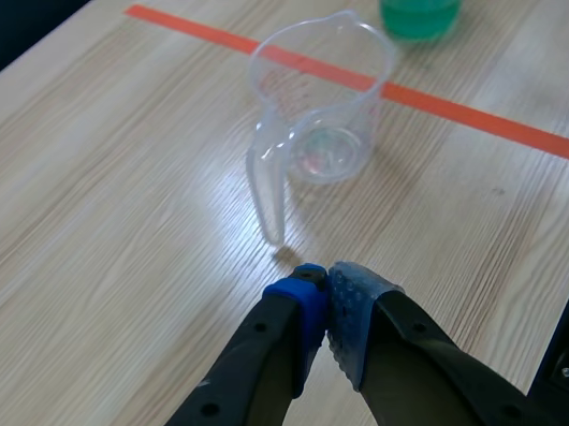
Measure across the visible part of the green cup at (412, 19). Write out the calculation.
True span ≈ 6.4 cm
Endpoints: (383, 19), (454, 19)
Apparent span = 454 - 383 = 71 px
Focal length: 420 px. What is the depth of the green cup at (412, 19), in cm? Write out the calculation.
Depth = focal length × true span / apparent span = 420 × 6.4 / 71 = 37.9 cm
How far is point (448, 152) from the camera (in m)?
0.328
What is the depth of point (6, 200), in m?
0.372
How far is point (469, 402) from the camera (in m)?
0.061
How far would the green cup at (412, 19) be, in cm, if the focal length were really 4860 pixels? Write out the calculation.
Depth = focal length × true span / apparent span = 4860 × 6.4 / 71 = 438.1 cm
